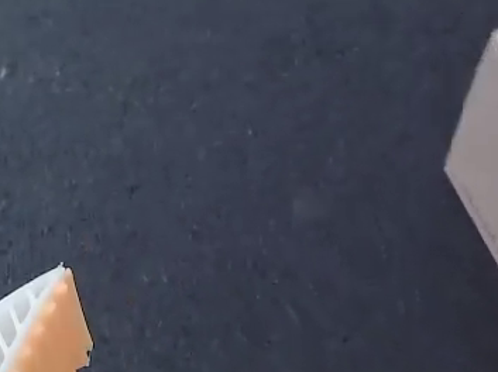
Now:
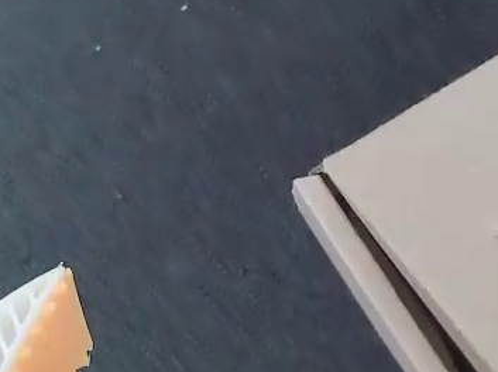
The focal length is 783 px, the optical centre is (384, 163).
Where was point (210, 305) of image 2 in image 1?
[336, 251]
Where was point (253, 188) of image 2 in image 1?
[392, 138]
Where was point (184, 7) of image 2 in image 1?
out of view
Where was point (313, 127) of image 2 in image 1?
[456, 87]
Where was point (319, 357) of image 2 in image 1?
[449, 315]
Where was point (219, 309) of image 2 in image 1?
[345, 256]
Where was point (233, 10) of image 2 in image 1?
out of view
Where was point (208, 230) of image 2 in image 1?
[341, 174]
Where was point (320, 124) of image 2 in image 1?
[463, 85]
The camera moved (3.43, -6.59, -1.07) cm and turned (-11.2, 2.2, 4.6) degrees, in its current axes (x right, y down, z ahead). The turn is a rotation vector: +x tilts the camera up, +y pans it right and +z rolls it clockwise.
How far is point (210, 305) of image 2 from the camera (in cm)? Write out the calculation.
Same point in image 1: (336, 251)
Lens distortion: too large to triangulate
Estimated depth ≈ 25.1 cm
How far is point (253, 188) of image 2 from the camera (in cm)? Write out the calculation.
Same point in image 1: (392, 138)
Lens distortion: small
Corrected for the turn = (392, 138) rotated by (11.2, -2.2, -4.6) degrees = (353, -17)
Disparity in y = -17 - 188 = -205 px
Pixels from centre = -17 - 163 = -180 px
Depth = (focal length × move down - pixels from centre × move ahead) / disparity = (783 × (-6.59) - (-180) × (-1.07)) / (-205) = (-5159.97 - 192.6) / (-205) = -5352.57 / (-205) = 26.1 cm
